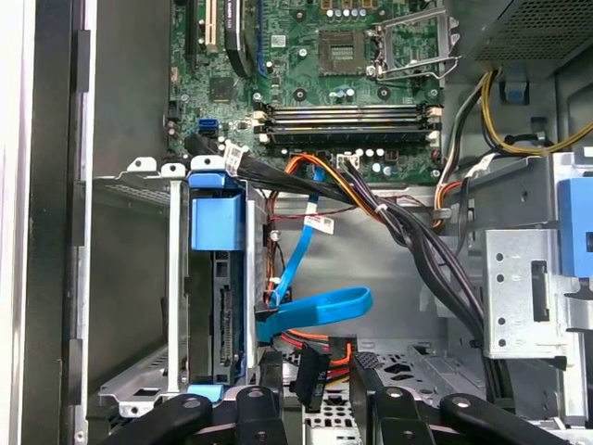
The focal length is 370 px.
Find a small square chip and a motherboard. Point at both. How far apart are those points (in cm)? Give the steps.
Small square chip: pixel (220, 85), depth ≈ 33.4 cm
Motherboard: pixel (274, 78), depth ≈ 33.2 cm
Gap in the image plane ≈ 5.0 cm
Depth gap = 33.4 - 33.2 = 0.2 cm
Straight-line distance = √(gap in the image plane² + depth gap²) = √(5.0² + 0.2²) = 5.0 cm
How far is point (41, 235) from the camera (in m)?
0.17
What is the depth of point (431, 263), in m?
0.22
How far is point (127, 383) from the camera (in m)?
0.20
